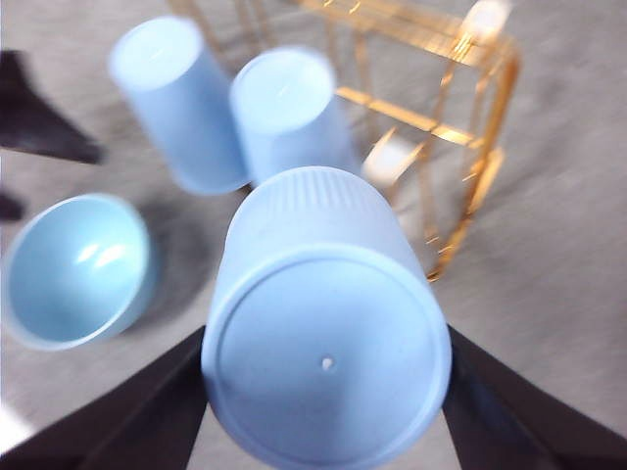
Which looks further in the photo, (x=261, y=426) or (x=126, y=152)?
(x=126, y=152)

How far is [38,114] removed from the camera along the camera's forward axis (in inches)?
10.82

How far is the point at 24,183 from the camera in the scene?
17.47 inches

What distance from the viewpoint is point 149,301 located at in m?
0.35

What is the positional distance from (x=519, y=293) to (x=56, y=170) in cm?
43.7

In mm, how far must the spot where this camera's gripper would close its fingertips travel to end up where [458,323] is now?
221

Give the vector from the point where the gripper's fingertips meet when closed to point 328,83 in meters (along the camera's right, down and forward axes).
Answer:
(0.003, -0.110, 0.115)

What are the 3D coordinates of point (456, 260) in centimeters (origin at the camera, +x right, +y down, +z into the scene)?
(10.2, 2.1, 33.4)

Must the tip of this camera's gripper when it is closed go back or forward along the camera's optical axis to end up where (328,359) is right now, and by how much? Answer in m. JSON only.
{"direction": "back", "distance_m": 0.026}

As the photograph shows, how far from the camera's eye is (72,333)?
1.127 ft

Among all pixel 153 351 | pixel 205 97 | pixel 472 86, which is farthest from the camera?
pixel 472 86

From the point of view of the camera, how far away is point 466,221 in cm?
33.9

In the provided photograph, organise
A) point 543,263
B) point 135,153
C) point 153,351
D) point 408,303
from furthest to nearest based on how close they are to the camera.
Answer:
1. point 135,153
2. point 153,351
3. point 543,263
4. point 408,303

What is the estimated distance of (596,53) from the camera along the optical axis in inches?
14.69

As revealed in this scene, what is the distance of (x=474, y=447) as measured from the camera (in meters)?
0.09

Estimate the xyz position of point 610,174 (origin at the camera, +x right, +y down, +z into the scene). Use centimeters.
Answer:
(21.9, -4.5, 33.5)

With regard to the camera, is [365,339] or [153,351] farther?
[153,351]

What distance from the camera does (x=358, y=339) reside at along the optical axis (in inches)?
3.79

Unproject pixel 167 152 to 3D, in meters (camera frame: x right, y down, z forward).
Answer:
(-0.108, -0.057, 0.311)

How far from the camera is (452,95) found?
386 millimetres

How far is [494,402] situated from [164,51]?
10.26 inches

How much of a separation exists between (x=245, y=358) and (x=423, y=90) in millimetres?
352

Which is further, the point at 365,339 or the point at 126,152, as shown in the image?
the point at 126,152

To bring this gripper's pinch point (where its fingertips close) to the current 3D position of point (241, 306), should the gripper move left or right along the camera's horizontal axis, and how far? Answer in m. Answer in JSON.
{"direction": "left", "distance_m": 0.018}

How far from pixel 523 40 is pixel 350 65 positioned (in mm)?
154

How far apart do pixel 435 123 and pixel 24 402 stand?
413 millimetres

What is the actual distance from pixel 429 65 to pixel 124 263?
321mm
